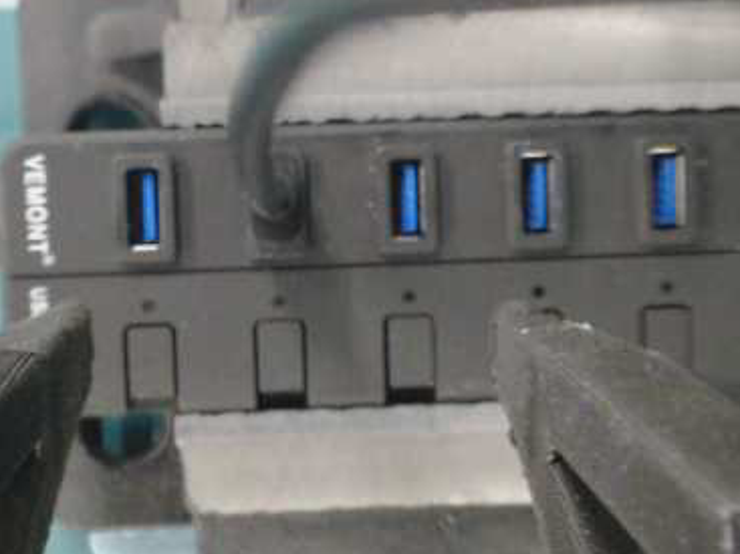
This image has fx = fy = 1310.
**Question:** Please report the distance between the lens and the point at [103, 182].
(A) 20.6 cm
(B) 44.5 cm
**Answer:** (A) 20.6 cm

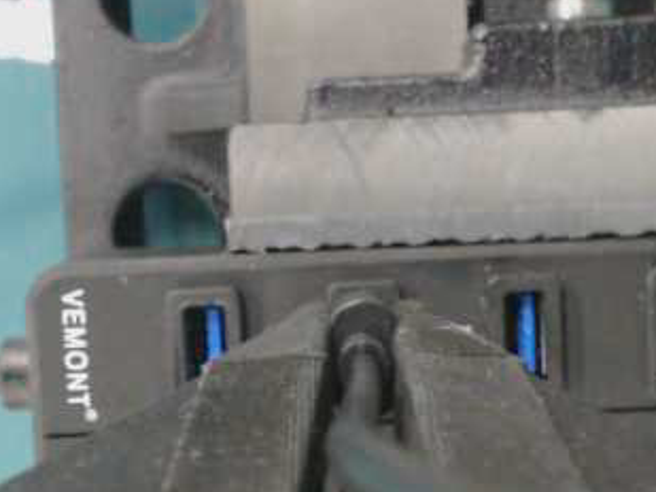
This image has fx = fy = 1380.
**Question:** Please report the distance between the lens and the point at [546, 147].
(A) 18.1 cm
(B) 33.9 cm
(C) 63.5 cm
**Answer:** (A) 18.1 cm

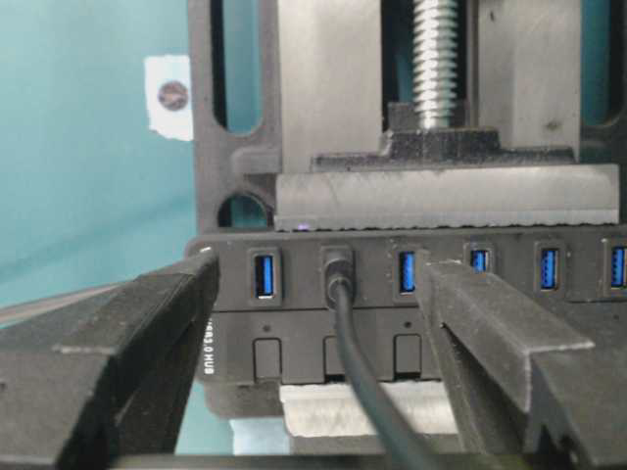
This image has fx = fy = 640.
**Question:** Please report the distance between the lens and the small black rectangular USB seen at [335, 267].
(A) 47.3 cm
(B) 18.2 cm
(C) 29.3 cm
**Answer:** (B) 18.2 cm

